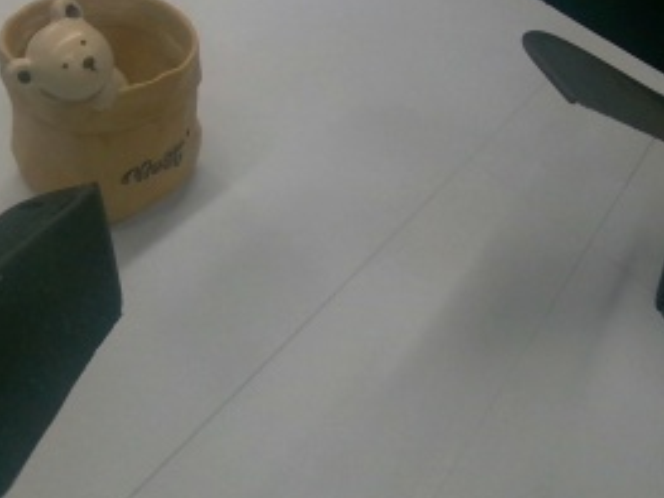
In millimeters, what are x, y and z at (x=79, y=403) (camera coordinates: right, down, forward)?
(-101, 61, 221)

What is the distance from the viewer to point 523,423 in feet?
0.841

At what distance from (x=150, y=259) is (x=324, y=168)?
0.113m

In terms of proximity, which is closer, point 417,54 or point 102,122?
point 102,122

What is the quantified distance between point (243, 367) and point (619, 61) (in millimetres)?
427

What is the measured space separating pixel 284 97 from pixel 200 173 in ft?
0.276

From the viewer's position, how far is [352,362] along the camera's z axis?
256mm

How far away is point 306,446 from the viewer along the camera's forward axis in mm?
230

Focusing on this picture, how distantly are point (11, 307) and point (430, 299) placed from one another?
0.781ft

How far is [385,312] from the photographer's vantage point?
275 millimetres

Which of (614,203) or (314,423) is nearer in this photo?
(314,423)

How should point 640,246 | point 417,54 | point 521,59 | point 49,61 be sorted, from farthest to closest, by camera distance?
point 521,59, point 417,54, point 640,246, point 49,61

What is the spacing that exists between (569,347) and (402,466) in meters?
0.118

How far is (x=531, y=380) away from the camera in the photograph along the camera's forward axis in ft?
0.888

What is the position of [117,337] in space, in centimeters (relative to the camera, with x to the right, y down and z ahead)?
(-9.2, 3.8, 24.0)

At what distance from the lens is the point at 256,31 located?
37.9 centimetres

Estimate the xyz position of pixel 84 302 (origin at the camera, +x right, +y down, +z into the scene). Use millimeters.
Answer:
(-35, 8, 79)

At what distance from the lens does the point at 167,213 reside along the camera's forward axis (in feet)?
0.921

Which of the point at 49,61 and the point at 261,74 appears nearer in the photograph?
the point at 49,61

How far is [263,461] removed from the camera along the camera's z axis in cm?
22.3

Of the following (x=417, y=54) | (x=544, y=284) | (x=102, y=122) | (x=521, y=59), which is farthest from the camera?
(x=521, y=59)

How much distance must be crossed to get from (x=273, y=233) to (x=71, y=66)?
12.7cm

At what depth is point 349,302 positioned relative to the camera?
274 millimetres
